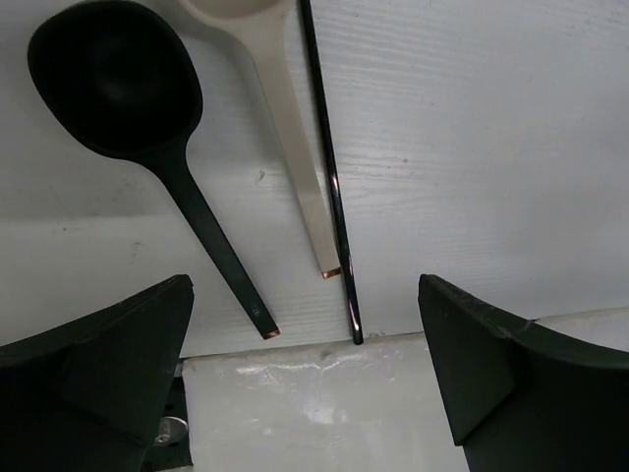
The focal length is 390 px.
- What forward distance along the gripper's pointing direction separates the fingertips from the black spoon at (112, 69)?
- approx. 3.8 cm
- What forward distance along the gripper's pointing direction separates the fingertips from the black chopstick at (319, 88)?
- approx. 6.7 cm
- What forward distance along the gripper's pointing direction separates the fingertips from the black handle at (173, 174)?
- approx. 2.6 cm
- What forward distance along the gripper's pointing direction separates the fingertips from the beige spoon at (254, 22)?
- approx. 4.8 cm
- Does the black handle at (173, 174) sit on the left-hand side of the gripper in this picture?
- yes
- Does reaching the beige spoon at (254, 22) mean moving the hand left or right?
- left
